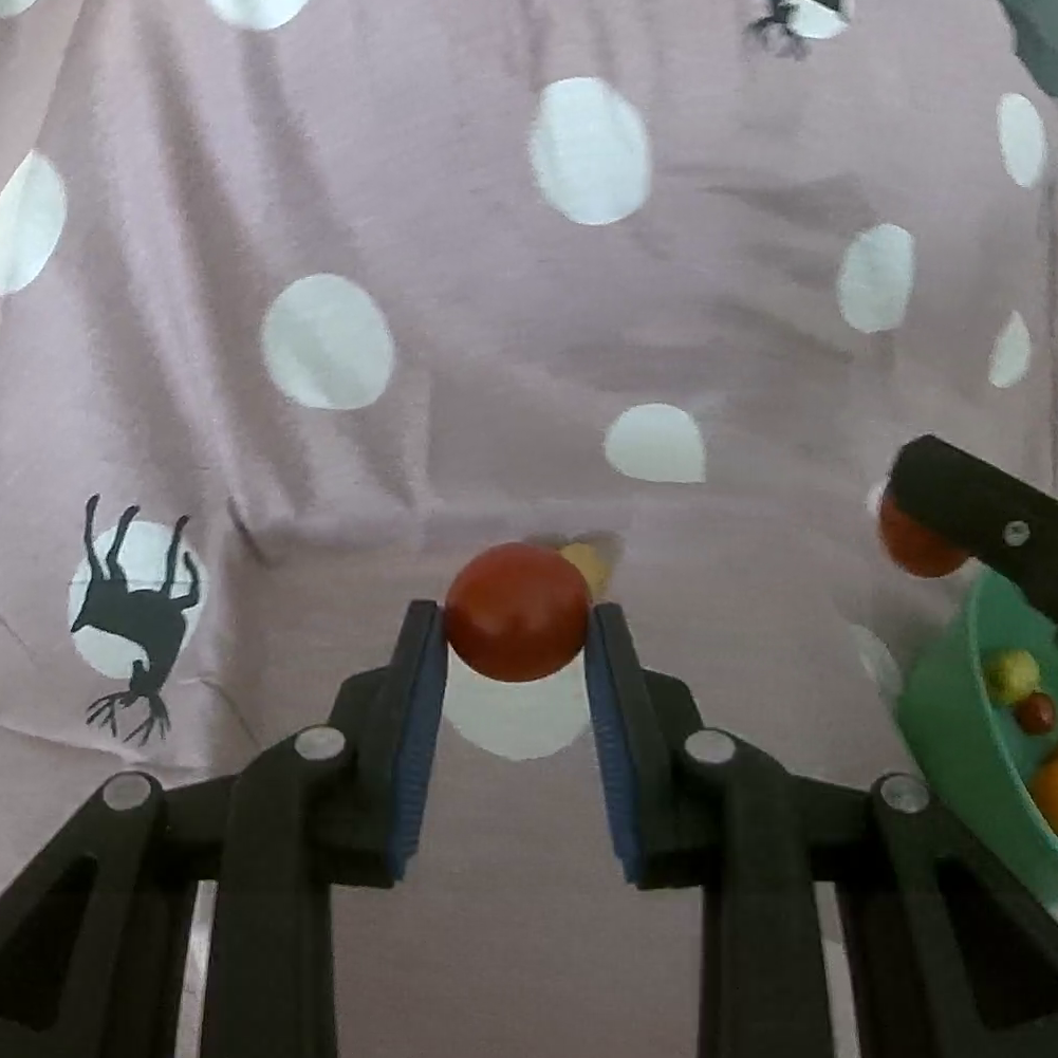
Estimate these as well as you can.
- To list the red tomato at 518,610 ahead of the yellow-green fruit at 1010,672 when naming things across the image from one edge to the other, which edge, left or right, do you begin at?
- left
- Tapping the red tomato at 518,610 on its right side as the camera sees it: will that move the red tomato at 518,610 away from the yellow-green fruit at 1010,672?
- yes
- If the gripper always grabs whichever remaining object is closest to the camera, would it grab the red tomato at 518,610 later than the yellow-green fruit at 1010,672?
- no
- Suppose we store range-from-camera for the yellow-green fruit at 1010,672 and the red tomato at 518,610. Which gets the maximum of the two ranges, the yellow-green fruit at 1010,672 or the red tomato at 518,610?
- the yellow-green fruit
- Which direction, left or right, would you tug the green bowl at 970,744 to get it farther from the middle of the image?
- right
